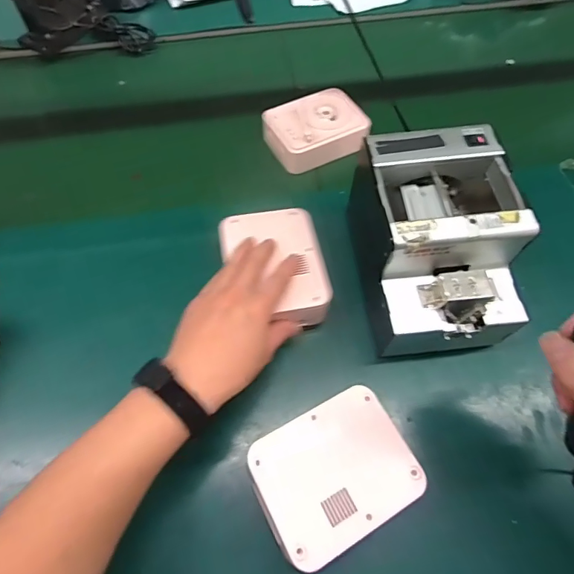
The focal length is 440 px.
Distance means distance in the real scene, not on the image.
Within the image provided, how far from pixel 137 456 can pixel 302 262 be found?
23.3cm

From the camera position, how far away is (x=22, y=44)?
0.713 m

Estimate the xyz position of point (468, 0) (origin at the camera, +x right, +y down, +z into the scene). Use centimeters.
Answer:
(36.3, -57.4, 82.3)

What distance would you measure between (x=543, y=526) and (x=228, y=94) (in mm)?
778

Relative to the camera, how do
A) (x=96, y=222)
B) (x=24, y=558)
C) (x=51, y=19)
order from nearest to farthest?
(x=24, y=558)
(x=96, y=222)
(x=51, y=19)

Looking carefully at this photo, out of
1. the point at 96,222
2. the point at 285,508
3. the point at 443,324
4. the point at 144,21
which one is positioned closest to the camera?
the point at 285,508

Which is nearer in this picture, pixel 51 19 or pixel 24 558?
pixel 24 558

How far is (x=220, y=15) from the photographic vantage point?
77.3 centimetres

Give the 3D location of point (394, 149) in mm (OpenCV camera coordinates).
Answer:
(101, -131, 404)

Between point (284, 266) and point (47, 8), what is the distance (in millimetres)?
645

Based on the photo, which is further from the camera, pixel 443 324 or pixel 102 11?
pixel 102 11

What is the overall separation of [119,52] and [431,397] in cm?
72.9

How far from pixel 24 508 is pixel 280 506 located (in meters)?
0.184

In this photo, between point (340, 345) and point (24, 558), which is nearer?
point (24, 558)

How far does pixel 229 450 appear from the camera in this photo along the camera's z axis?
439 mm

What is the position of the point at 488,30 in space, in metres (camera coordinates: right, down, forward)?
(0.397, -0.508, 0.820)

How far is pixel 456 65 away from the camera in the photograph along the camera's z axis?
912mm

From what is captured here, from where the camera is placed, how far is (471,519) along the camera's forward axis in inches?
17.07

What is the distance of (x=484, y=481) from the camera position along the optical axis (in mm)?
444

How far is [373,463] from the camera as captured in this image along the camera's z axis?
0.389 metres

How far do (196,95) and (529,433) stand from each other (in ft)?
2.421

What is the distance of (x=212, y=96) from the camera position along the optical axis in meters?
0.809

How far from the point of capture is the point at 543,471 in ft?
1.445
